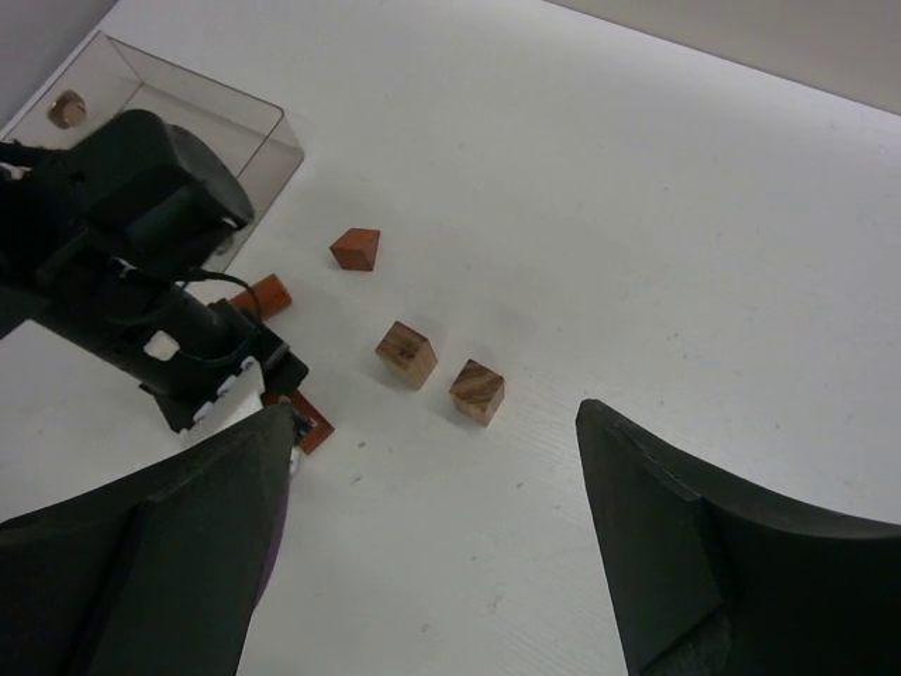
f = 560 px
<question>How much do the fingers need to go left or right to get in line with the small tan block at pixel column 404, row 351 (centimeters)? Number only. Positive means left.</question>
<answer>+3.0</answer>
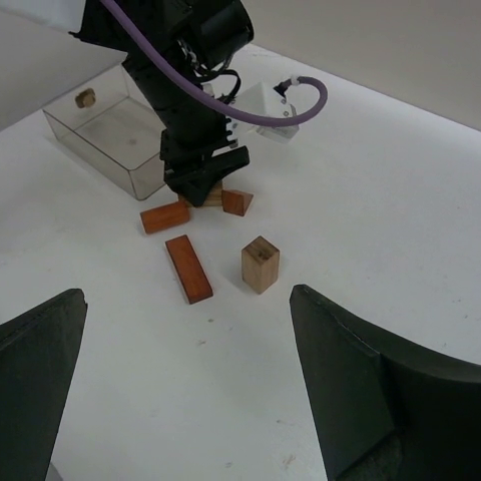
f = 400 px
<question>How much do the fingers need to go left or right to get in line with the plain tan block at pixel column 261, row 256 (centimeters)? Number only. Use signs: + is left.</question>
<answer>-6.9</answer>
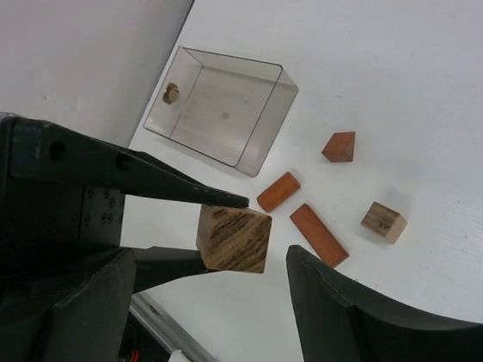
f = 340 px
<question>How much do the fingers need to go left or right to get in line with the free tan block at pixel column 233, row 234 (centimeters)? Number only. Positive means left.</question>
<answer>-1.1</answer>
